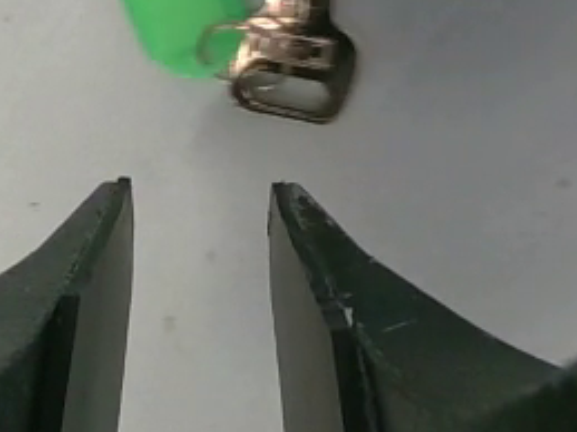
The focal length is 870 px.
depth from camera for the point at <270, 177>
Around 0.177 m.
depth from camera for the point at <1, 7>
Around 0.174 m.
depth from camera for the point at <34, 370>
Around 0.075 m.
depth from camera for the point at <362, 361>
Around 0.079 m.
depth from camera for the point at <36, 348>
Around 0.080 m.
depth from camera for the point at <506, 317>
Around 0.179 m.
